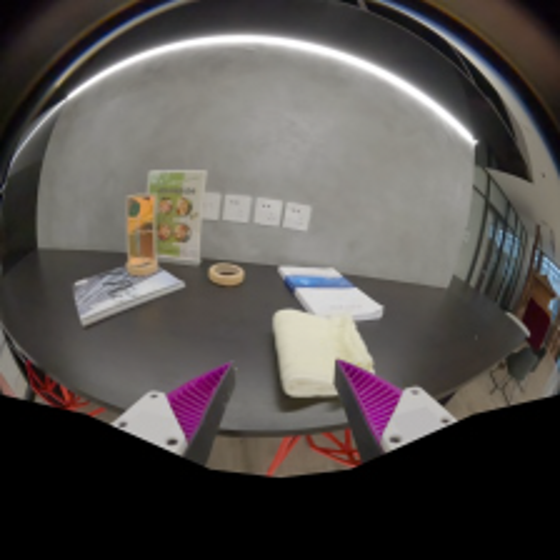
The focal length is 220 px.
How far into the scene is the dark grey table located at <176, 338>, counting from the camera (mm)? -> Roughly 365 millimetres from the viewpoint.
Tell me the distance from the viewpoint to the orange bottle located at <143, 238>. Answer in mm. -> Maybe 517 millimetres.
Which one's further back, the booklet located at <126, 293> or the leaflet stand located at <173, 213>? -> The leaflet stand is further away.
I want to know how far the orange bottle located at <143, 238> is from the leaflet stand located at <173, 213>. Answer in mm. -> My estimate is 149 millimetres.
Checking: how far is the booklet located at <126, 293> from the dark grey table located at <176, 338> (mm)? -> About 212 millimetres apart.
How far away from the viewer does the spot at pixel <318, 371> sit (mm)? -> 304 millimetres, roughly.
